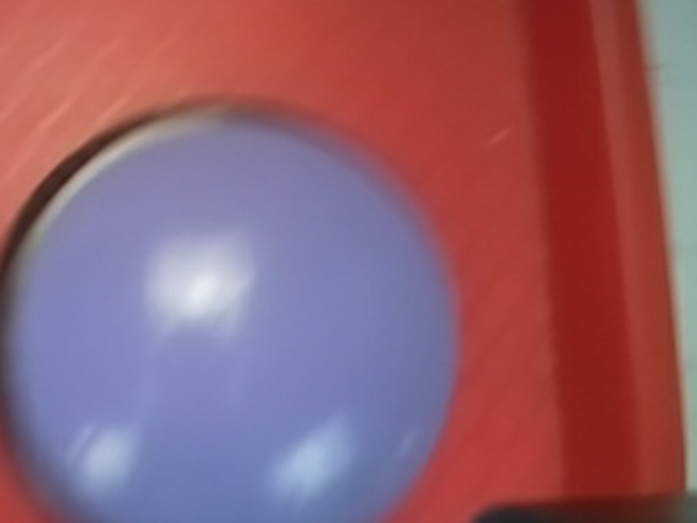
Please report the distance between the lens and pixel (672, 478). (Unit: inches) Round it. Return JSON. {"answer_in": 6}
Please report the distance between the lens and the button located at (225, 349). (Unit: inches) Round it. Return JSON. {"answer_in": 4}
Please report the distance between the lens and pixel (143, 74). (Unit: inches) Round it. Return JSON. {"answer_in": 6}
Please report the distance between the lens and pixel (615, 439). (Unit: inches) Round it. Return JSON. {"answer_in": 6}
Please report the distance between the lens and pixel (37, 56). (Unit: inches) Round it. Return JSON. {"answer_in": 6}
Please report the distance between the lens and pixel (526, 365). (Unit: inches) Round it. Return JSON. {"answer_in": 7}
